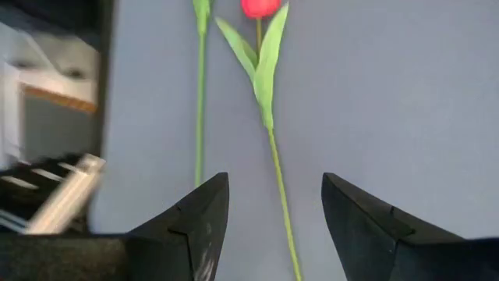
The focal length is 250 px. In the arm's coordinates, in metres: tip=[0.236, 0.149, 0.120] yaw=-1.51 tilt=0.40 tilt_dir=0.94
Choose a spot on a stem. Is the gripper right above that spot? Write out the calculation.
Stem: pixel (270, 129)
Going straight down, the gripper lands at: (307, 150)
Gap right in the picture ≈ -0.032 m
Gap up in the picture ≈ 0.016 m
Picture right, in the arm's axes = (cos(yaw), sin(yaw)) = (cos(-1.51), sin(-1.51)) = (0.061, -0.998)
Picture up, in the arm's axes = (-sin(yaw), cos(yaw)) = (0.998, 0.061)
Move = gap right × picture right + gap up × picture up = -0.032 × (0.061, -0.998) + 0.016 × (0.998, 0.061) = (0.014, 0.033) m
Goal = tip + move = (0.236, 0.149) + (0.014, 0.033) = (0.250, 0.182) m
Distance to move = √(0.014² + 0.033²) = 0.036 m
Lined up (within 0.02 m)? 0.036 ≥ 0.02, so no
